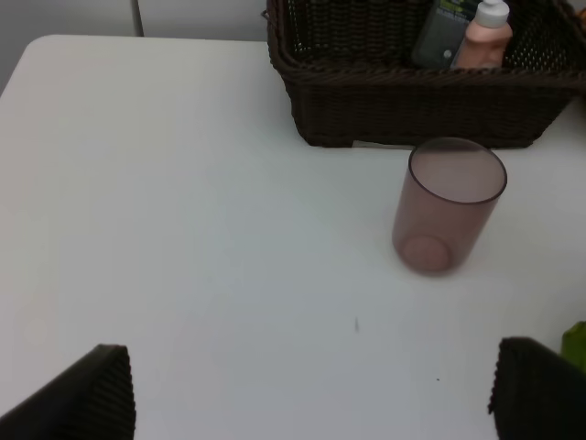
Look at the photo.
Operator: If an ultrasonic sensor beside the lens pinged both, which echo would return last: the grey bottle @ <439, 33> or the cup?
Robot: the grey bottle
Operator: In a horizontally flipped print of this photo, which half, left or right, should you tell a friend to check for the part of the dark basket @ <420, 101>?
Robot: left
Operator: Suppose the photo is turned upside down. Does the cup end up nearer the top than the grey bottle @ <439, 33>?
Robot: yes
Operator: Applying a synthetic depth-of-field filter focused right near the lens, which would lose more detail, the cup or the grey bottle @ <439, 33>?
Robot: the grey bottle
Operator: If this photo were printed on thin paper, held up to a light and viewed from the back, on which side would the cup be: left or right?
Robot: left
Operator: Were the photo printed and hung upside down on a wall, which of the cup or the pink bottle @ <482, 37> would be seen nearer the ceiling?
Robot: the cup
